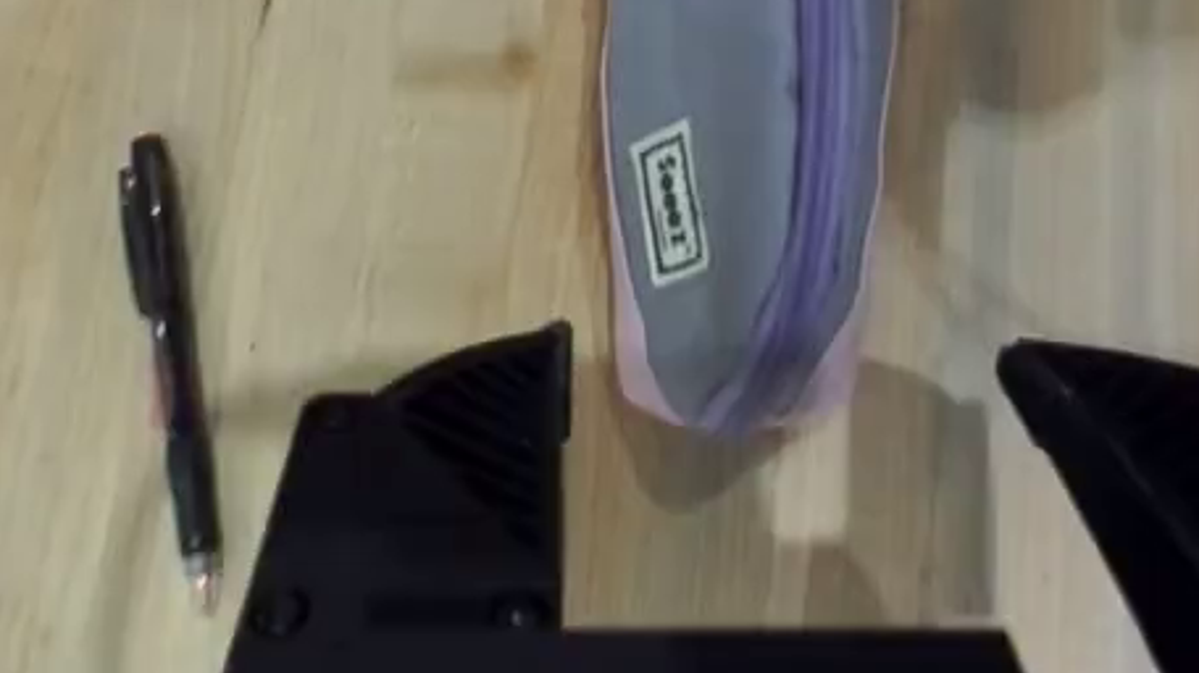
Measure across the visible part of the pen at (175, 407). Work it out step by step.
True span ≈ 14.0 cm
Opposite edges: (140, 138), (201, 597)
Apparent span = √((201 - 140)² + (597 - 138)²) = 463 px
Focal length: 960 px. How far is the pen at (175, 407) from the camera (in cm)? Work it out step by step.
Depth = focal length × true span / apparent span = 960 × 14.0 / 463 = 29.0 cm
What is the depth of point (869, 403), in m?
0.300
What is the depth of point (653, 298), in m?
0.259
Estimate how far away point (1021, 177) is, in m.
0.316
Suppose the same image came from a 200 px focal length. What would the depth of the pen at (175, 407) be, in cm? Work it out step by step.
Depth = focal length × true span / apparent span = 200 × 14.0 / 463 = 6.0 cm
